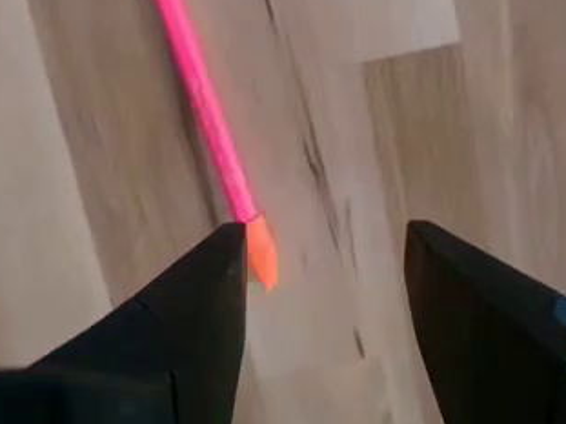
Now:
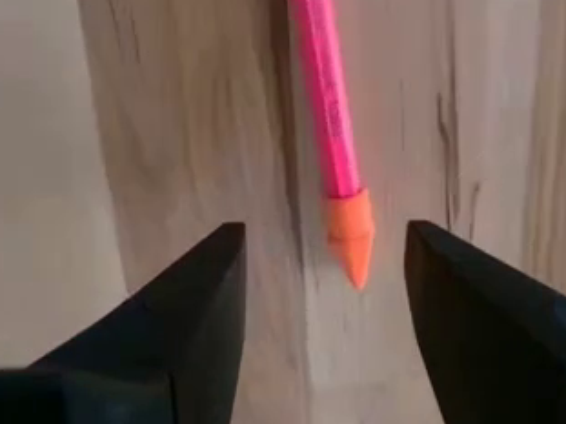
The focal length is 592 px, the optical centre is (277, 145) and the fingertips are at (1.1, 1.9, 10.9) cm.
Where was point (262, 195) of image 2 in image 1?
[193, 226]
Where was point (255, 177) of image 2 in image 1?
[187, 212]
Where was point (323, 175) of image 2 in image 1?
[230, 207]
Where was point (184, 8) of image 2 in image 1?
[124, 109]
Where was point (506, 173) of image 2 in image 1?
[367, 194]
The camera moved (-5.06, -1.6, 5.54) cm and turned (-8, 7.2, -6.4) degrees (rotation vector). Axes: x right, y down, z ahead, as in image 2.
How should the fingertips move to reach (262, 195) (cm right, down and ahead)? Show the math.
In image 1: (193, 226)
Lens distortion: small
Without the rotation = (193, 226) rotated by (8, -7.2, 6.4) degrees = (112, 130)
Parallax in x = 112 - 262 = -150 px
Pixels from centre = 112 - 277 = -165 px
Depth = (focal length · move right - pixels from centre · move ahead) / parallax = (592 · (-5.06) - (-165) · 5.54) / (-150) = (-2995.52 - (-914.1)) / (-150) = -2081.42 / (-150) = 13.9 cm
Right of the camera = (x - centre x) · depth / focal length = (262 - 277) · 13.9 / 592 = -0.4 cm
Down from the camera = (y - centre y) · depth / focal length = (195 - 145) · 13.9 / 592 = 1.2 cm
Offset = (right, down, depth) - fingertips = (-0.4, 1.2, 13.9) - (1.1, 1.9, 10.9) = (-1.5, -0.7, 3.0) cm
Would closing now pinch that exact spot? no
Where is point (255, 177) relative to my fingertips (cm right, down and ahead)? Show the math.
In image 1: (187, 212)
Lens distortion: small
Without the rotation = (187, 212) rotated by (8, -7.2, 6.4) degrees = (107, 115)
Parallax in x = 107 - 255 = -148 px
Pixels from centre = 107 - 277 = -170 px
Depth = (focal length · move right - pixels from centre · move ahead) / parallax = (592 · (-5.06) - (-170) · 5.54) / (-148) = (-2995.52 - (-941.8)) / (-148) = -2053.72 / (-148) = 13.9 cm
Right of the camera = (x - centre x) · depth / focal length = (255 - 277) · 13.9 / 592 = -0.5 cm
Down from the camera = (y - centre y) · depth / focal length = (177 - 145) · 13.9 / 592 = 0.8 cm
Offset = (right, down, depth) - fingertips = (-0.5, 0.8, 13.9) - (1.1, 1.9, 10.9) = (-1.6, -1.1, 3.0) cm
Would closing now pinch that exact spot? no
